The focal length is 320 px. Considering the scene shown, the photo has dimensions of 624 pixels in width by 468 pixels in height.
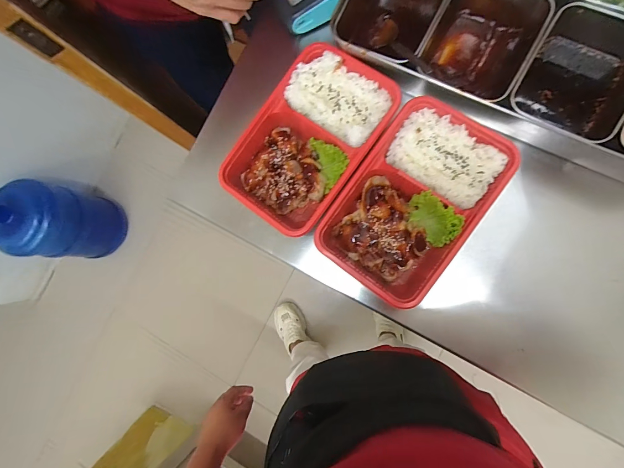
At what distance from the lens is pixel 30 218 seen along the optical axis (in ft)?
3.233

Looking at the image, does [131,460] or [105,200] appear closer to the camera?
[131,460]

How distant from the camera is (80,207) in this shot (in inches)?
44.73

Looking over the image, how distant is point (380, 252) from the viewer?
383 millimetres

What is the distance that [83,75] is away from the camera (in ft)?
3.378

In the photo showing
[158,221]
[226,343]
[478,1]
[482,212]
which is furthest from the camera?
[226,343]

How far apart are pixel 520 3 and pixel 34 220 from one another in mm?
1265

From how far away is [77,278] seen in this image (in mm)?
1489

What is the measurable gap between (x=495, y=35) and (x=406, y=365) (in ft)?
1.369

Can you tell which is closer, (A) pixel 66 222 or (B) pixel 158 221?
(A) pixel 66 222

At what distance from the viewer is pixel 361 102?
0.378 metres

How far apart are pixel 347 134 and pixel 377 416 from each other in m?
0.309

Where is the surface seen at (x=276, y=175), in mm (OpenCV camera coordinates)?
(-46, -77, 414)

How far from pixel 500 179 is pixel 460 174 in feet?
0.134

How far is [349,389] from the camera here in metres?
0.352

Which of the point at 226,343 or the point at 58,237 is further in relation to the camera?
the point at 226,343

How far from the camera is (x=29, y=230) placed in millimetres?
1003

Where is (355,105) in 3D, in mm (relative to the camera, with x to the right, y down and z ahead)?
(53, -154, 379)

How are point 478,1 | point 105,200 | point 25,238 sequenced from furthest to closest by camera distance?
point 105,200 > point 25,238 > point 478,1

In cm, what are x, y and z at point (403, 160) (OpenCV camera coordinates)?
(10.7, -8.6, 37.0)

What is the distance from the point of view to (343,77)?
1.270 ft

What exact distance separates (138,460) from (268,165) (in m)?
1.170

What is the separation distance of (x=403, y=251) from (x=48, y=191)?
113.8cm
